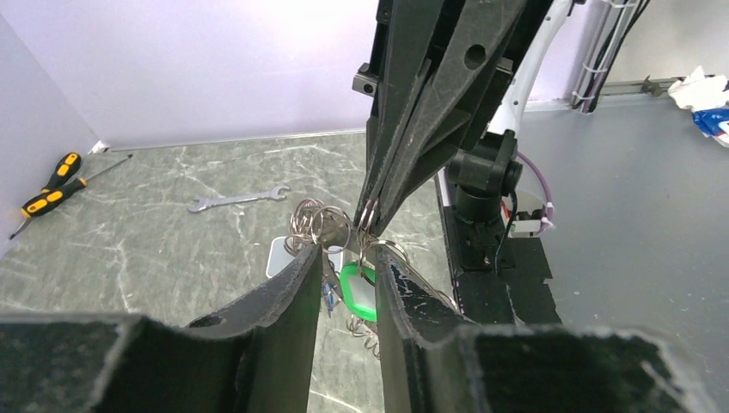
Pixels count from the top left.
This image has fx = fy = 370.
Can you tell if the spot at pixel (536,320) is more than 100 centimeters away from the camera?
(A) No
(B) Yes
(A)

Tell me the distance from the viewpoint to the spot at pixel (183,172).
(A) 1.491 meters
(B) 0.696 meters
(B)

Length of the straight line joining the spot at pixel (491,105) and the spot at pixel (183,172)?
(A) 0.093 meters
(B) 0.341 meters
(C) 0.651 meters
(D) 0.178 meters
(C)

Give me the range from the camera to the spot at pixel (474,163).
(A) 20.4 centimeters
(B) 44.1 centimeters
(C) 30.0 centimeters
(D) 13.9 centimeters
(B)

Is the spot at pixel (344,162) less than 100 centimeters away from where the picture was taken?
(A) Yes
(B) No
(A)

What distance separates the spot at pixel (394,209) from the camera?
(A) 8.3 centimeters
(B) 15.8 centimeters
(B)

